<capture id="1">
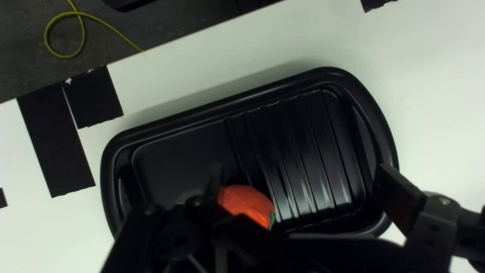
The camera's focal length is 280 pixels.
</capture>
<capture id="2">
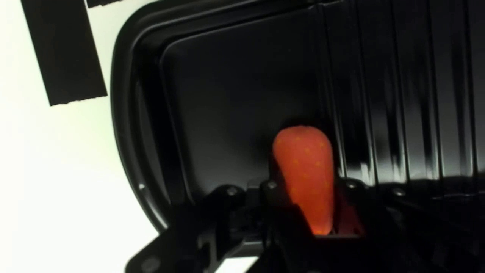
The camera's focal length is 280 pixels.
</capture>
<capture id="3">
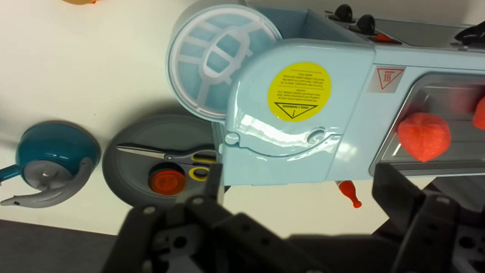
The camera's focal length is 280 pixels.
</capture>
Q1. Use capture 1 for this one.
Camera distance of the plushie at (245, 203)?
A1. 23.0 centimetres

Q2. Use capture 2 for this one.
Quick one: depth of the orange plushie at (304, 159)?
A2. 14.4 centimetres

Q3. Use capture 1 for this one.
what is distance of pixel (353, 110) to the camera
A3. 23.3 centimetres

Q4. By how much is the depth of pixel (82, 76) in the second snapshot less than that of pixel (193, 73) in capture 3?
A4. 9.6 centimetres

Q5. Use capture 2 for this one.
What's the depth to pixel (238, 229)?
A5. 11.9 centimetres

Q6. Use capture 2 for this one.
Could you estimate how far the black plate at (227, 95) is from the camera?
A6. 17.6 centimetres

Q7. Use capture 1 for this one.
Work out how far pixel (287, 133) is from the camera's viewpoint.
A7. 25.2 centimetres

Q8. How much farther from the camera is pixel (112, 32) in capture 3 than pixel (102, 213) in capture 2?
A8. 18.5 centimetres

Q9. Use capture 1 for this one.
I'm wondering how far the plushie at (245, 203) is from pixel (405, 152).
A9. 15.4 centimetres

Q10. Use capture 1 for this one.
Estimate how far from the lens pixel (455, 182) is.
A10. 25.4 centimetres

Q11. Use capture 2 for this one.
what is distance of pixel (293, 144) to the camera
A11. 14.9 centimetres

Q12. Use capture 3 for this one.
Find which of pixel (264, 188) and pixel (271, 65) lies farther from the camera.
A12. pixel (264, 188)

